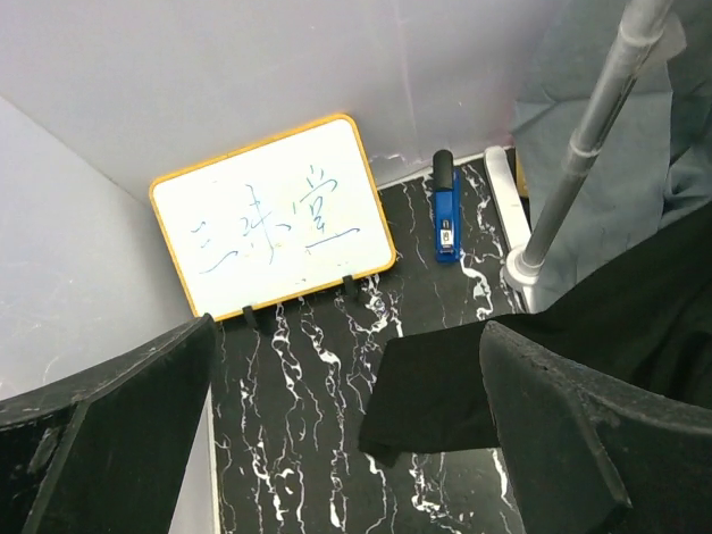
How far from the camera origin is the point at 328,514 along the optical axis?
1.714 feet

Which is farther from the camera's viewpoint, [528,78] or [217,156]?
[217,156]

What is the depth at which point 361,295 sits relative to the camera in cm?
62.1

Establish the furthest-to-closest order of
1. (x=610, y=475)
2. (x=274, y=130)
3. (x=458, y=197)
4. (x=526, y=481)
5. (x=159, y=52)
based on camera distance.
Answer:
(x=458, y=197) → (x=274, y=130) → (x=159, y=52) → (x=526, y=481) → (x=610, y=475)

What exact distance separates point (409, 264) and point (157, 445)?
0.534 metres

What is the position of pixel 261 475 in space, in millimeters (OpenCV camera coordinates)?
(-119, 263, 558)

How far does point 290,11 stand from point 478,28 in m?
0.215

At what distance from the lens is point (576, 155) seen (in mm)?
350

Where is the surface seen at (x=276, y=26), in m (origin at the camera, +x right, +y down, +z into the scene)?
(-0.082, -0.248, 0.456)

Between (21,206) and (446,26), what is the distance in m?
0.486

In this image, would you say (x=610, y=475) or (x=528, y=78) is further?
(x=528, y=78)

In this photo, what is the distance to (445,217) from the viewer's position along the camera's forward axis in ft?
1.937

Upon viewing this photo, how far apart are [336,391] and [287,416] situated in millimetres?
72

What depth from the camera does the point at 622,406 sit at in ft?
0.240

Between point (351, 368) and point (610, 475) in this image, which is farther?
point (351, 368)

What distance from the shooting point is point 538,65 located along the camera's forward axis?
45.4cm

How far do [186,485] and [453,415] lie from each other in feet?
1.100

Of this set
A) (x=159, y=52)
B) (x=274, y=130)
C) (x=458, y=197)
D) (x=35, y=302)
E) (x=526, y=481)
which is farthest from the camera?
(x=458, y=197)

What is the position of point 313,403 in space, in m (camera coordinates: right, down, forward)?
(-0.055, 0.178, 0.578)

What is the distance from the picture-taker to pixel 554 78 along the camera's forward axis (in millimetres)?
454

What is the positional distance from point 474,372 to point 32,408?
50.7 centimetres

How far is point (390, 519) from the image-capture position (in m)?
0.505

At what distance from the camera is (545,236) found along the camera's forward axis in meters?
0.471
